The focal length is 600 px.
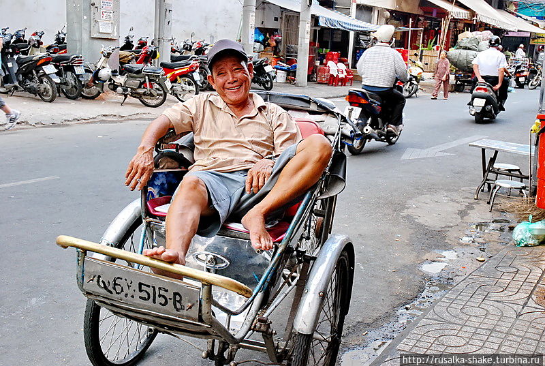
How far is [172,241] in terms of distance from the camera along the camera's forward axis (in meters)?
2.54

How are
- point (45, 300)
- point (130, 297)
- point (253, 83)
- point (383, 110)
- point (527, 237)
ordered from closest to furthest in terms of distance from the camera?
point (130, 297)
point (45, 300)
point (527, 237)
point (383, 110)
point (253, 83)

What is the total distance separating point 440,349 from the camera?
128 inches

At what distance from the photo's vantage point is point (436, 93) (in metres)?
18.5

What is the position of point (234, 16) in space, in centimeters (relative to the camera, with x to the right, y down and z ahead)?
(-136, -591, 2127)

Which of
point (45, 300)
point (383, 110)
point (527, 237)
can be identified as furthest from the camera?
point (383, 110)

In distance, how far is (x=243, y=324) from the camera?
8.15ft

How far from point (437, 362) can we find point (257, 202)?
4.12ft

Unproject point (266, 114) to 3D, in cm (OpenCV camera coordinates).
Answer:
(-4, -38, 337)

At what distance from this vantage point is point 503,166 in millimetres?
6824

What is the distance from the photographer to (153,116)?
11469 mm

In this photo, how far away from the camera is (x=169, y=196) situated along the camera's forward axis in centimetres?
309

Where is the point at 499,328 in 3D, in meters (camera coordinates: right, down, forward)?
(1.33, 0.85, 3.51)

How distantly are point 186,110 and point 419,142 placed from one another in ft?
24.7

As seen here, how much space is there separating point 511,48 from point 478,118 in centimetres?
3098

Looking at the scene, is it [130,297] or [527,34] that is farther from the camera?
[527,34]

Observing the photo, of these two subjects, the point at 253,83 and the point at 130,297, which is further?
the point at 253,83

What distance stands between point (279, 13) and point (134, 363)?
66.6ft

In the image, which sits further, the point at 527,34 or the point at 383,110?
the point at 527,34

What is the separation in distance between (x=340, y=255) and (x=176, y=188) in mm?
942

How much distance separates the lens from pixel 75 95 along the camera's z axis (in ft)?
39.3

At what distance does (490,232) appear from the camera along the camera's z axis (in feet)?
18.6

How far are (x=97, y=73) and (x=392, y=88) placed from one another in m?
6.10
